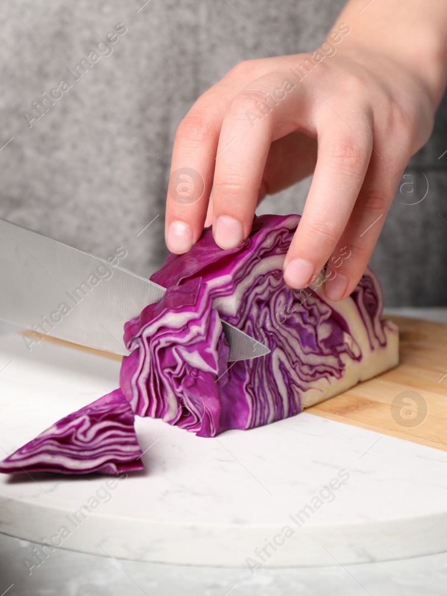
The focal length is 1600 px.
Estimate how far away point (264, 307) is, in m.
0.58
